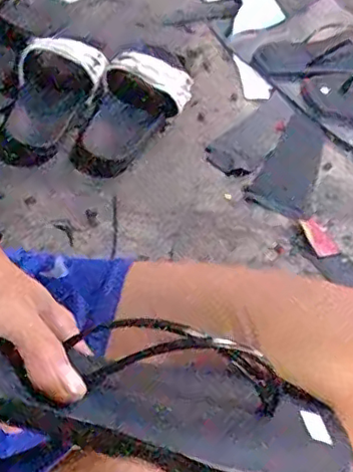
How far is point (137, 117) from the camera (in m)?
0.823
